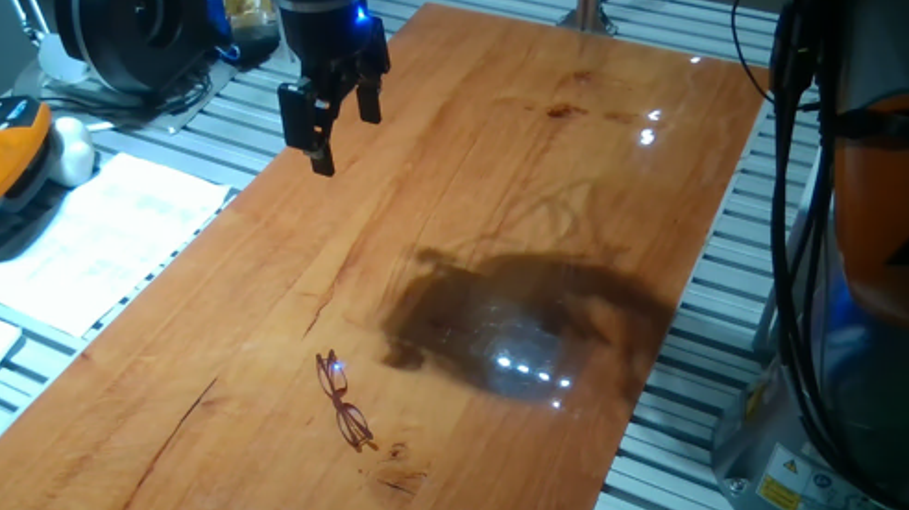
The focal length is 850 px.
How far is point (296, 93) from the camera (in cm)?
72.4
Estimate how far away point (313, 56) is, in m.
0.727
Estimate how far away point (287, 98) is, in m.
0.731
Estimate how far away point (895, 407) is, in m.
0.648
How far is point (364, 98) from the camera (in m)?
0.846
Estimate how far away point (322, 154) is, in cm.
78.9
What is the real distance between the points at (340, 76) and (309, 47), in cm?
4.3
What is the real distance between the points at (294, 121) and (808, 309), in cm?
46.3
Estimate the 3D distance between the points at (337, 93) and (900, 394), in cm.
52.8
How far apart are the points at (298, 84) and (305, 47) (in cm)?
3.1
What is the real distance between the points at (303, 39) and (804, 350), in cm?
48.7
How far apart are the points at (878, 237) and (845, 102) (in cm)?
8.2
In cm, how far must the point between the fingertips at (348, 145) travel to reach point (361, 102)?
4.8
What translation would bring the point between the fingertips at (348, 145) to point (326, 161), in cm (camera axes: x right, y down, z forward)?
-1.5, 2.5, -4.4
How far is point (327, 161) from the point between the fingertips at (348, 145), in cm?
5.3
